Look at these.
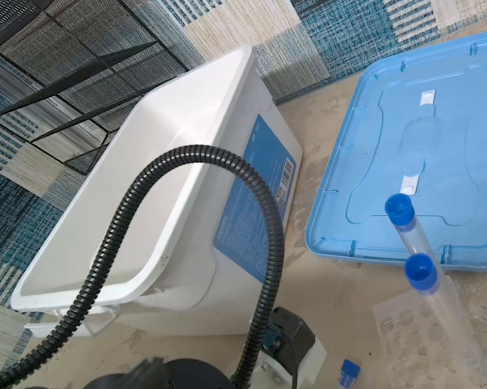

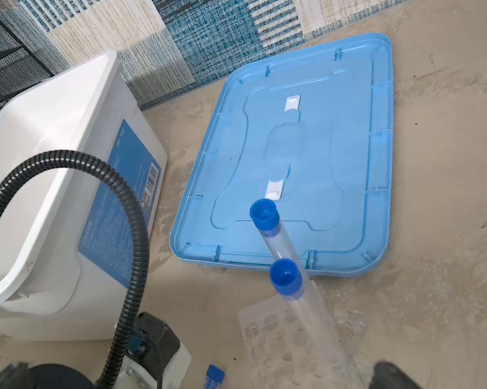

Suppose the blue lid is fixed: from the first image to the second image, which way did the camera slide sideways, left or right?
Right

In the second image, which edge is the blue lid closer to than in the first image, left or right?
Left

